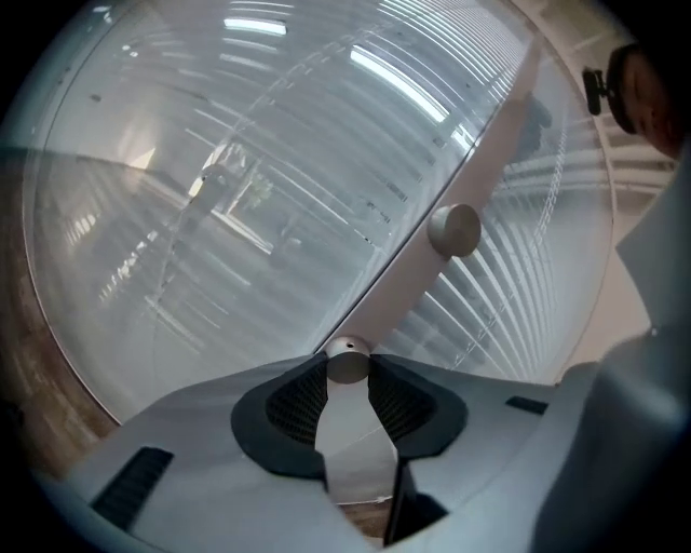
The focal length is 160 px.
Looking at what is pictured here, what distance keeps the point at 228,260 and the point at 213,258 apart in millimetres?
16

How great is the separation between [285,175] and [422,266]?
0.414 ft

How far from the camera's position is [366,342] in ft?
0.36

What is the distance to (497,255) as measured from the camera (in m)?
0.16

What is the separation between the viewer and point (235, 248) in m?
0.12

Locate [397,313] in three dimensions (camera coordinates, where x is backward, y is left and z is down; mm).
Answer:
(-107, -36, 26)

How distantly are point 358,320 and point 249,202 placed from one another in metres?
0.13

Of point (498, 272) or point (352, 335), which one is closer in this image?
point (352, 335)

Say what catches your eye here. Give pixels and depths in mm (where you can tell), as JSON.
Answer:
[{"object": "white window post", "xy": [431, 277]}, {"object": "small silver knob", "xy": [349, 360], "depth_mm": 99}]

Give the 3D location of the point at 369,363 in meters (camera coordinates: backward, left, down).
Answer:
(-0.099, -0.016, 0.057)

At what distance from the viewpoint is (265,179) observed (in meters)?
0.12

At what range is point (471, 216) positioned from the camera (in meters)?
0.10

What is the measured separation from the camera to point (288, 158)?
0.11m

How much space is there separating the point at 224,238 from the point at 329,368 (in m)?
0.14

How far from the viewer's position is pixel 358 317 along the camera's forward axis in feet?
0.35

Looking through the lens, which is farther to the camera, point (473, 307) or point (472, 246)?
point (473, 307)

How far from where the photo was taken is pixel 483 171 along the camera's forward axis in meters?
0.09
